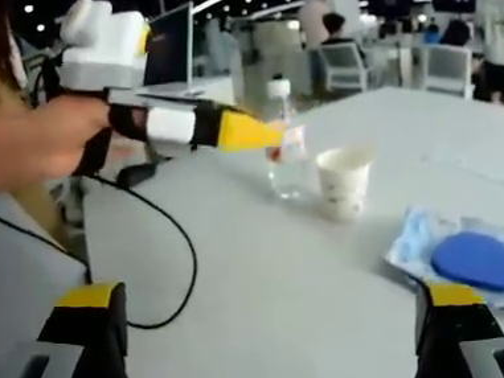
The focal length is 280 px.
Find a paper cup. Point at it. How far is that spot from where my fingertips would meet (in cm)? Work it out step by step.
Where the fingertips would meet: at (289, 278), depth ≈ 12.8 cm
Paper cup: at (347, 176), depth ≈ 32.2 cm
Forward = object depth - fingertip depth = 32.2 - 12.8 = 19.4 cm
Right of the fingertips ≈ 8.4 cm
Down from the fingertips ≈ -4.0 cm
Straight-line distance = √(forward² + right² + down²) = √(19.4² + 8.4² + (-4.0)²) = 21.5 cm
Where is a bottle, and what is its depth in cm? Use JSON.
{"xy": [289, 159], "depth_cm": 40.1}
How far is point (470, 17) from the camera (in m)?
2.12
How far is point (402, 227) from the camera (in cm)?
29.6
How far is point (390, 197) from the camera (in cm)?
39.1
